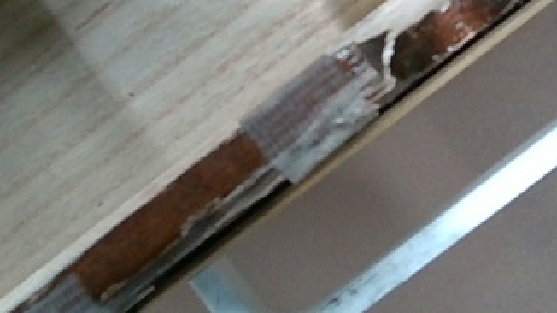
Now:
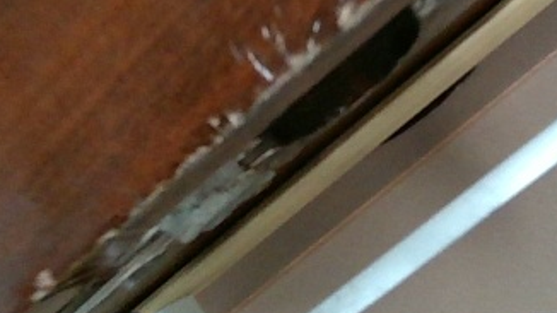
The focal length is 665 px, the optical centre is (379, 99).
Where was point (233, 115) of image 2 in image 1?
moved
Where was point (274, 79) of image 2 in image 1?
moved
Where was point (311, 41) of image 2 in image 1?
moved
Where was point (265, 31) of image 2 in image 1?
moved
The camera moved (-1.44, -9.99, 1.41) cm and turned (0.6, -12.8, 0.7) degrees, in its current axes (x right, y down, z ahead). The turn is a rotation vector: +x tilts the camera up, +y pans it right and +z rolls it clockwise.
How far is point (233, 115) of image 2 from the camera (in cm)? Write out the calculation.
Same point in image 1: it moved, so can't triangulate
Depth by eye ≈ 10.5 cm
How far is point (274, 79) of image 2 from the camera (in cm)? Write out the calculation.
Same point in image 1: it moved, so can't triangulate
Depth by eye ≈ 10.4 cm
